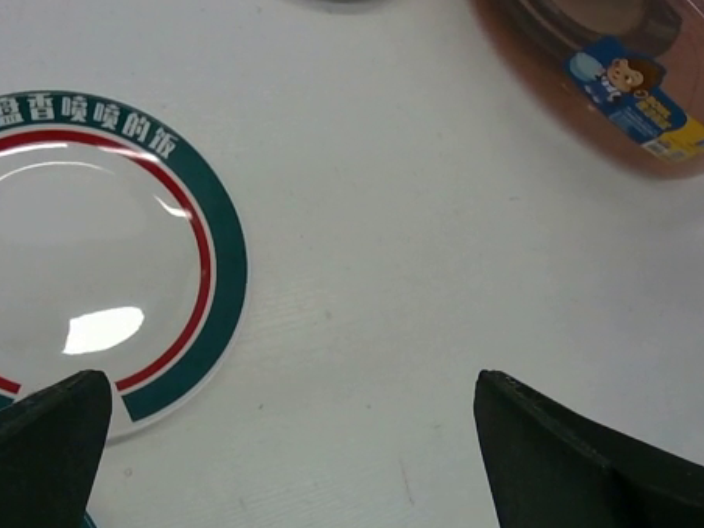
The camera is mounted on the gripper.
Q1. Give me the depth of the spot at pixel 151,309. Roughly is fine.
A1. ~35 centimeters

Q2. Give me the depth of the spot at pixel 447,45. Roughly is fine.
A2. ~53 centimeters

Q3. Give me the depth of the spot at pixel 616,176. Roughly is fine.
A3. ~58 centimeters

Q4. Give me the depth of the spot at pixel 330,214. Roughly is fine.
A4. ~43 centimeters

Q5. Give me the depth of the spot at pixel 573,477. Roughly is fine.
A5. ~9 centimeters

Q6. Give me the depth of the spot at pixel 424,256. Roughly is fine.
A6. ~45 centimeters

